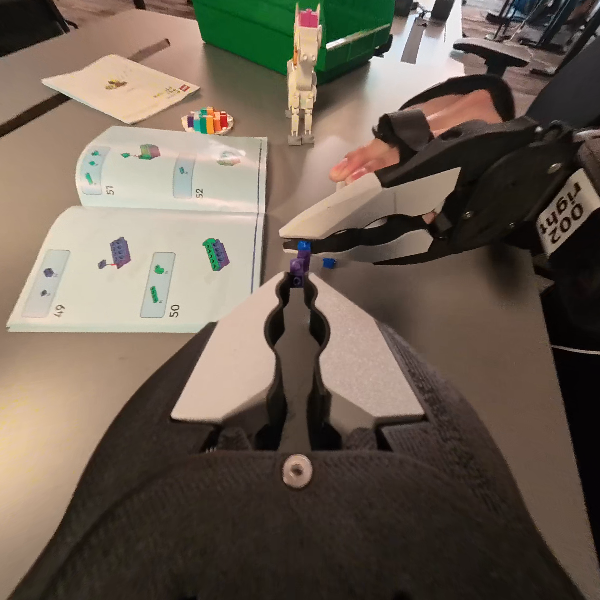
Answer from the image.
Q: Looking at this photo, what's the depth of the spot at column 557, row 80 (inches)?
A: Close to 30.1 in.
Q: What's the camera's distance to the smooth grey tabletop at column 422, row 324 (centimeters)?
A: That's 19.9 cm.
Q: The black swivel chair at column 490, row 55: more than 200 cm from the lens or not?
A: No
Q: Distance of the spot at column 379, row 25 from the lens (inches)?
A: Its depth is about 17.5 in.
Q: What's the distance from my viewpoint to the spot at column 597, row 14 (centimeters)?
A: It's roughly 234.3 cm from the lens.
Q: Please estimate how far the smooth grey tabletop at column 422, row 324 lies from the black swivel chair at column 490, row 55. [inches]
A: Just about 44.4 in.
